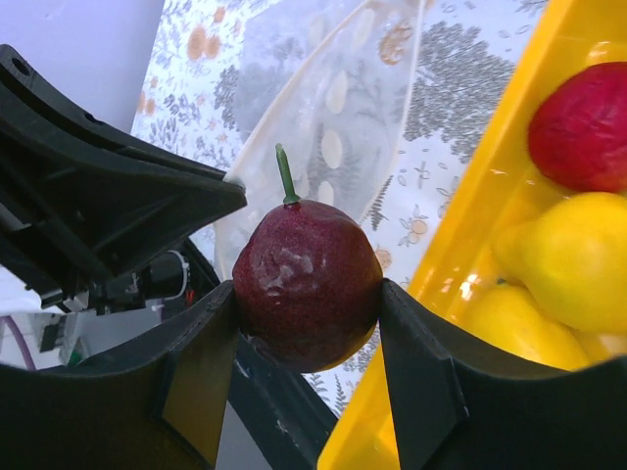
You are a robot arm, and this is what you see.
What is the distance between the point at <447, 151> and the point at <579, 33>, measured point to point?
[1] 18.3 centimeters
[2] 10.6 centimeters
2
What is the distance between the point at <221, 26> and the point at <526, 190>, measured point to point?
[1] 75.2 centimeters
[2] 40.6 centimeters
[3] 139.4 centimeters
2
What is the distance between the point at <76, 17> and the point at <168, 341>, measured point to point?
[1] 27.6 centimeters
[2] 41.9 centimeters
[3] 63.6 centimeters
3
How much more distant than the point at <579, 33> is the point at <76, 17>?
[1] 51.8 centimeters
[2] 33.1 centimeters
2
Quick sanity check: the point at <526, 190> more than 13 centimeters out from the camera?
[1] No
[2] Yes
2
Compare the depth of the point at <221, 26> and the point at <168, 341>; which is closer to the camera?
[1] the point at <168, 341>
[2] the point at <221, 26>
1
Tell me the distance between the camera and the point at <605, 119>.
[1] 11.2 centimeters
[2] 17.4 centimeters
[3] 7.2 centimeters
2
